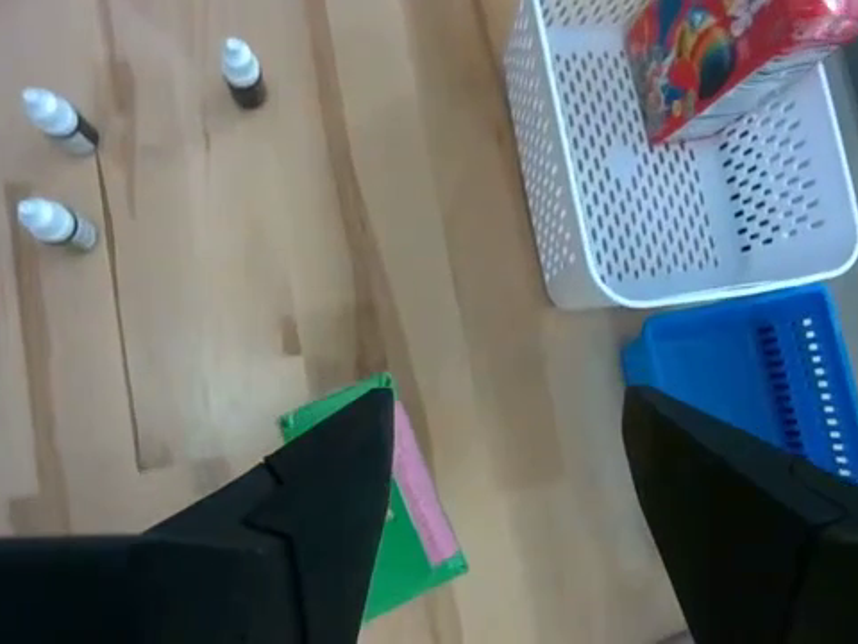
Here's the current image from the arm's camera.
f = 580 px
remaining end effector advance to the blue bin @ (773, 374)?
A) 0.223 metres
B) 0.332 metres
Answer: A
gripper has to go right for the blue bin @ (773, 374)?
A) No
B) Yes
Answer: B
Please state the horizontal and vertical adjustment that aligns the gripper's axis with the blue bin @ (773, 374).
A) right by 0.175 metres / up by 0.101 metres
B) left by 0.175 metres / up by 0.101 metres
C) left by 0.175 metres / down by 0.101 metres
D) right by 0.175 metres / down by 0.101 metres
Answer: D
